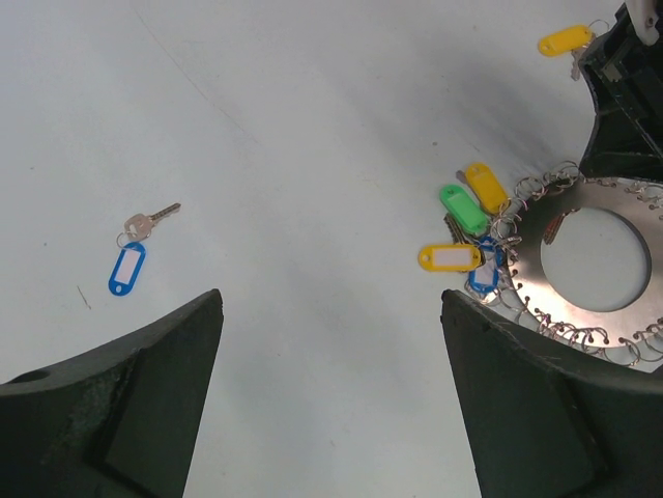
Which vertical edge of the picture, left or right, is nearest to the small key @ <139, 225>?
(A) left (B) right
(A)
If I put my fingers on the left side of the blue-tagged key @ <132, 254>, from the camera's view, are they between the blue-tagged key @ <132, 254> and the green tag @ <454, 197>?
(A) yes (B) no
(B)
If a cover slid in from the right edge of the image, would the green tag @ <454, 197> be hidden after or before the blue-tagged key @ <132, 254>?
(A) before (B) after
(A)
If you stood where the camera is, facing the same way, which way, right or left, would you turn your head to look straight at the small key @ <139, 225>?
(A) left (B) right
(A)
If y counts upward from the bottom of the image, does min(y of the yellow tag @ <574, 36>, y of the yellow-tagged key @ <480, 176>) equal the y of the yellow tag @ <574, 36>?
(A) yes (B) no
(B)
